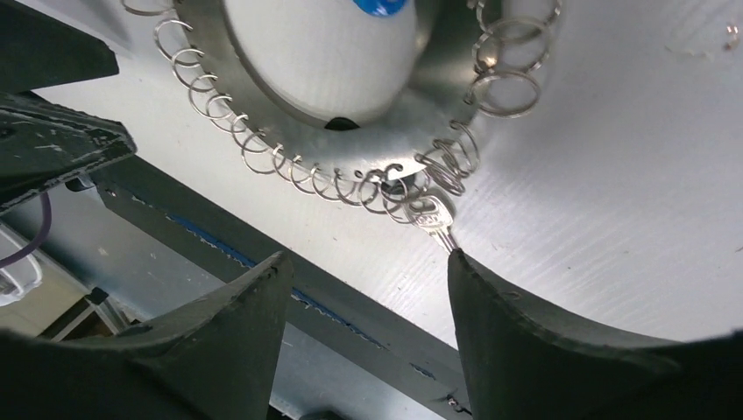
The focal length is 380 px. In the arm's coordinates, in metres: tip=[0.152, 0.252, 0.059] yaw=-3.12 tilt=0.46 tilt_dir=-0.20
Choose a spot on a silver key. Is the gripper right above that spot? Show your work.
Silver key: pixel (433, 220)
Going straight down, the gripper lands at: (405, 187)
Error right in the image ≈ 0.016 m
Error up in the image ≈ -0.016 m
Image right, in the arm's axes = (cos(yaw), sin(yaw)) = (cos(-3.12), sin(-3.12)) = (-1.000, -0.022)
Image up, in the arm's axes = (-sin(yaw), cos(yaw)) = (0.022, -1.000)
Move = error right × image right + error up × image up = 0.016 × (-1.000, -0.022) + (-0.016) × (0.022, -1.000) = (-0.016, 0.016) m
Target = tip + move = (0.152, 0.252) + (-0.016, 0.016) = (0.136, 0.268) m
Length of the move = √((-0.016)² + 0.016²) = 0.023 m
Lined up (within 0.02 m)? 0.023 ≥ 0.02, so no
